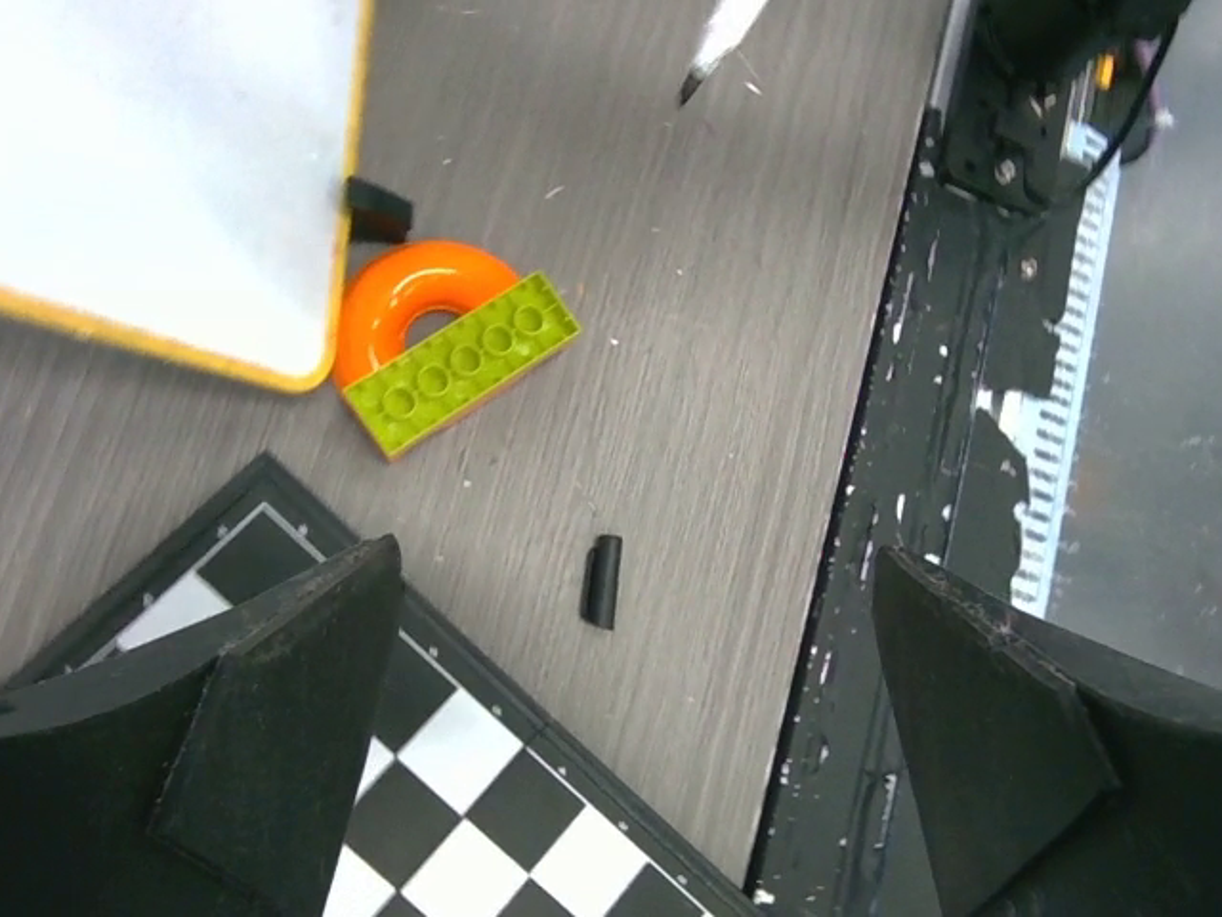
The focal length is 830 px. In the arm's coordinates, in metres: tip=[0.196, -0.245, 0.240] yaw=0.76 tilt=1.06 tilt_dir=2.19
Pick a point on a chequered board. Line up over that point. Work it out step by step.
Chequered board: pixel (499, 830)
Going straight down, the gripper lands at: (516, 589)
Offset right in the picture ≈ -0.006 m
Offset up in the picture ≈ -0.096 m
Picture right, in the arm's axes = (cos(yaw), sin(yaw)) = (cos(0.76), sin(0.76)) = (0.725, 0.689)
Picture up, in the arm's axes = (-sin(yaw), cos(yaw)) = (-0.689, 0.725)
Move = offset right · picture right + offset up · picture up = -0.006 · (0.725, 0.689) + (-0.096) · (-0.689, 0.725) = (0.062, -0.074) m
New position = tip + move = (0.196, -0.245) + (0.062, -0.074) = (0.258, -0.319) m
Length of the move = √(0.062² + (-0.074)²) = 0.097 m
Lined up before moving (within 0.02 m)? 0.097 ≥ 0.02, so no
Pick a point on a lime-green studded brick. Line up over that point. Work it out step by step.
Lime-green studded brick: pixel (472, 358)
Going straight down, the gripper lands at: (516, 589)
Offset right in the picture ≈ -0.024 m
Offset up in the picture ≈ 0.094 m
Picture right, in the arm's axes = (cos(yaw), sin(yaw)) = (cos(0.76), sin(0.76)) = (0.725, 0.689)
Picture up, in the arm's axes = (-sin(yaw), cos(yaw)) = (-0.689, 0.725)
Move = offset right · picture right + offset up · picture up = -0.024 · (0.725, 0.689) + 0.094 · (-0.689, 0.725) = (-0.082, 0.052) m
New position = tip + move = (0.196, -0.245) + (-0.082, 0.052) = (0.114, -0.193) m
Length of the move = √((-0.082)² + 0.052²) = 0.097 m
Lined up before moving (within 0.02 m)? 0.097 ≥ 0.02, so no
